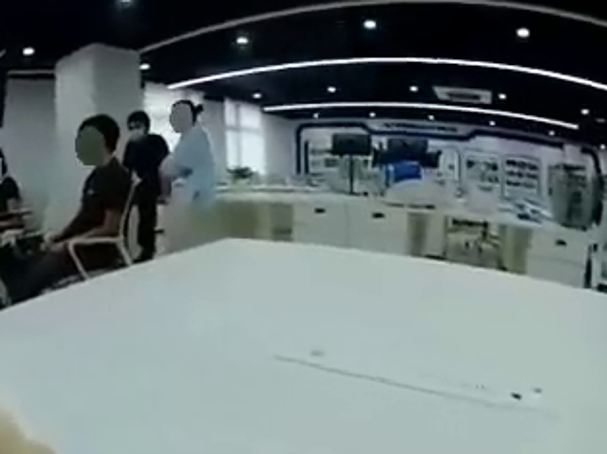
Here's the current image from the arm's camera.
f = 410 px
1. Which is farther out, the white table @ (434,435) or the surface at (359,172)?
The surface at (359,172)
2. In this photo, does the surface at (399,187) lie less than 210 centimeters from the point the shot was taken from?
No
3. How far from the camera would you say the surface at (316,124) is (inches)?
236.8 inches
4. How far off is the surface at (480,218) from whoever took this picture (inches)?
100.2 inches
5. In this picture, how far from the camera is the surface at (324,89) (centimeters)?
598.5 centimeters
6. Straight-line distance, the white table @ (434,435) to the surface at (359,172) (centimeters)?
573.9 centimeters
